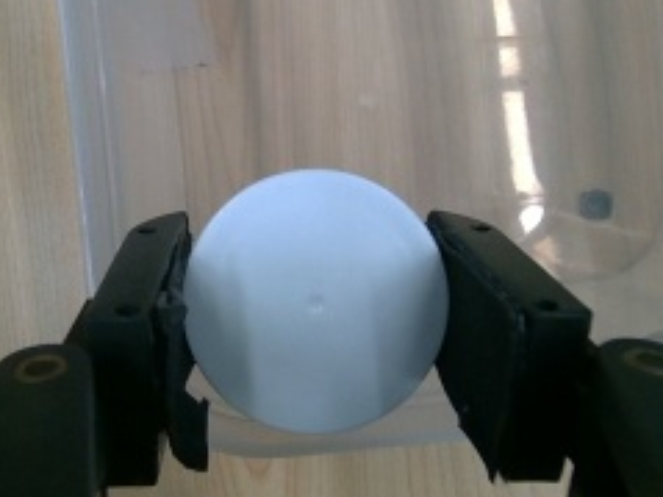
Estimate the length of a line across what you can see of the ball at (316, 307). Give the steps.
Physical span ≈ 3.9 cm
Edges: (316, 170), (316, 434)
Apparent span = 434 - 170 = 264 px
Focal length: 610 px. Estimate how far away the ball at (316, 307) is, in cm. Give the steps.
Distance from the camera = focal length · physical span / apparent span = 610 · 3.9 / 264 = 9.0 cm
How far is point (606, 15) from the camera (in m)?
0.212
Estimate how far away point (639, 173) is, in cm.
21.6
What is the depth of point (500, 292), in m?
0.076
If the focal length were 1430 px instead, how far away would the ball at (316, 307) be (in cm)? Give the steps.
Distance from the camera = focal length · physical span / apparent span = 1430 · 3.9 / 264 = 21.1 cm
